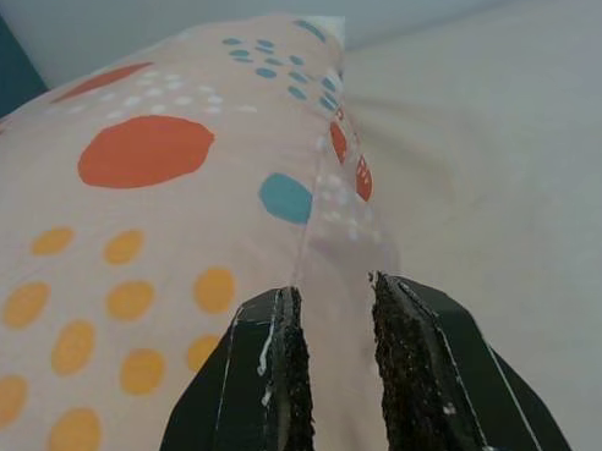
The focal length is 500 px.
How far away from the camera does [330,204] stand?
213 millimetres

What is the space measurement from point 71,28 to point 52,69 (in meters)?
0.083

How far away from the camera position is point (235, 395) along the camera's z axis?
0.068m

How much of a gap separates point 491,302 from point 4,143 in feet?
0.868

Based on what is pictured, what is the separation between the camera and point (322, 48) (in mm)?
487

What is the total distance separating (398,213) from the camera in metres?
0.383

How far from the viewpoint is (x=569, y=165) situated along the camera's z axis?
0.368 m

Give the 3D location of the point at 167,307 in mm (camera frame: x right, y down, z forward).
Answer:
(-39, 24, 145)

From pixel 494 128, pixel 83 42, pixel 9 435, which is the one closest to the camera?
pixel 9 435

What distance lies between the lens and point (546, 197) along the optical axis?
0.344 metres

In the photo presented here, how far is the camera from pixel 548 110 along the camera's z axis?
1.473ft

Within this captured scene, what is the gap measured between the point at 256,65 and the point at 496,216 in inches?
7.38

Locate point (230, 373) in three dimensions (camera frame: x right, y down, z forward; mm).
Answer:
(-10, 22, 72)

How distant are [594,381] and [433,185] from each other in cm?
20.6

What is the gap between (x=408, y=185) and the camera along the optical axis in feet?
1.353

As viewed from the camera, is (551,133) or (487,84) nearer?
(551,133)

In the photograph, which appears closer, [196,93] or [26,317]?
[26,317]

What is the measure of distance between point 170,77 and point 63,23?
0.709 meters

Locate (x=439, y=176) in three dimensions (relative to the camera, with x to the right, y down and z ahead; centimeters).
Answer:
(11.2, -3.9, 40.9)

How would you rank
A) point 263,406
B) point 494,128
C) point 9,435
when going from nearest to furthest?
point 263,406 → point 9,435 → point 494,128

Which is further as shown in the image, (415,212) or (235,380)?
(415,212)

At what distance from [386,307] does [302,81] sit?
0.245 m

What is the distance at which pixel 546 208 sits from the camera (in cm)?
33.5
